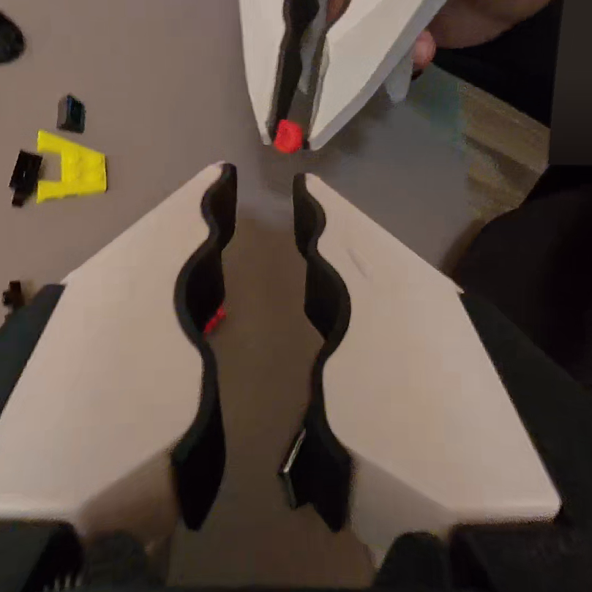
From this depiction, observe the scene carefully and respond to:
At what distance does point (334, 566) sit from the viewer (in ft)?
0.636

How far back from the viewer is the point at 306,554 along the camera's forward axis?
0.192 m

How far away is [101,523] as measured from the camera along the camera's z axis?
0.066 metres

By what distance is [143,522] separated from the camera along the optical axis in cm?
7.0

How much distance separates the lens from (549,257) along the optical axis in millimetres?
256

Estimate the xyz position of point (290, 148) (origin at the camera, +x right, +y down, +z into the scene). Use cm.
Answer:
(-0.2, -3.9, 14.9)

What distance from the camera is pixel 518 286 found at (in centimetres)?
25.5

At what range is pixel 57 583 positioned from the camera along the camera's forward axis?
63 millimetres

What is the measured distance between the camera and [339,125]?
0.493 feet

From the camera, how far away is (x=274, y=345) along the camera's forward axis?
22.2cm
